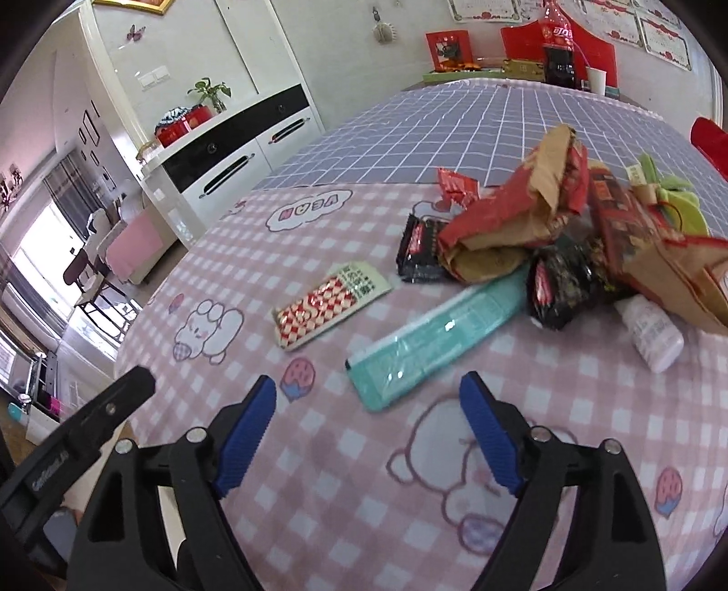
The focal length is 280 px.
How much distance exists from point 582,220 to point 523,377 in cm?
14.4

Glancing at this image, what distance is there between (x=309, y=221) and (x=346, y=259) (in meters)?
0.084

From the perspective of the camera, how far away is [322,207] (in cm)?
26.9

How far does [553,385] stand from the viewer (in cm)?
10.6

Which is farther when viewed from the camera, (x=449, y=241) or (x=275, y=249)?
(x=275, y=249)

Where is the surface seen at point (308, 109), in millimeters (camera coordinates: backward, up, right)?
(-1218, 1050, -313)

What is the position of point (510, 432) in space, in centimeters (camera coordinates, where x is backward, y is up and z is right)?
(-7.0, -3.9, 4.4)

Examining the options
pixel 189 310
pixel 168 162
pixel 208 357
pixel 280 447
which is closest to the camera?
pixel 280 447

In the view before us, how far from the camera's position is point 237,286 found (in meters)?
0.226

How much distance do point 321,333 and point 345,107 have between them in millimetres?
1479

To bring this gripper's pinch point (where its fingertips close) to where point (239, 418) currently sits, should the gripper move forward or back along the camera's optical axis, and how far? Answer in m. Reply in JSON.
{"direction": "back", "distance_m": 0.049}

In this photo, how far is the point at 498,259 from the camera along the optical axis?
0.141m

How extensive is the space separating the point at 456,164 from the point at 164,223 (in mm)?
2851

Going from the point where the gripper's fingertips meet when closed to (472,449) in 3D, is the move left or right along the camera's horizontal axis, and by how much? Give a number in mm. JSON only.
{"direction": "right", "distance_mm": 44}

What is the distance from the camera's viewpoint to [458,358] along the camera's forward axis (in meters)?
0.132

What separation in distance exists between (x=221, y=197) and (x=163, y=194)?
0.289 m

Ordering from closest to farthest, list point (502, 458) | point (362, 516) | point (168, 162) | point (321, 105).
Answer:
point (502, 458) < point (362, 516) < point (168, 162) < point (321, 105)

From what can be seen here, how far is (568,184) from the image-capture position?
10.1 centimetres

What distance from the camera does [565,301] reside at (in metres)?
0.114

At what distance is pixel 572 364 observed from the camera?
0.108 m

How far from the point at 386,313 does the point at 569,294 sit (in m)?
0.104

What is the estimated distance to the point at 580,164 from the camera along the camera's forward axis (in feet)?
0.343

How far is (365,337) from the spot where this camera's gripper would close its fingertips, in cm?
3.3

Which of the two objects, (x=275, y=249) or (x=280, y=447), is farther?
(x=275, y=249)

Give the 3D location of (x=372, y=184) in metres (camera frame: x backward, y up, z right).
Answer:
(-0.271, 0.124, 0.006)

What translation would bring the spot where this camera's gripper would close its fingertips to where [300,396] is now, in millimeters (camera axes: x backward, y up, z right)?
(-14, -13, -37)

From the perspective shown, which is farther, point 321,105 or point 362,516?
point 321,105
